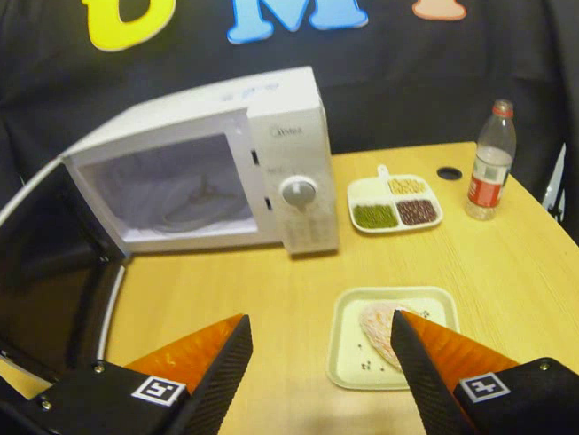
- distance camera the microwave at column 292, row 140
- It's roughly 29.8 cm from the lens.
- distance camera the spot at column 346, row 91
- It's roughly 63.9 cm from the lens.
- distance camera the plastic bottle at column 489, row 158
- It's roughly 34.5 cm from the lens.
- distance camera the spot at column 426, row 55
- It's roughly 55.2 cm from the lens.
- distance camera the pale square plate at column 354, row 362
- It's roughly 29.2 cm from the lens.
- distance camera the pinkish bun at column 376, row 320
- It's roughly 32.5 cm from the lens.
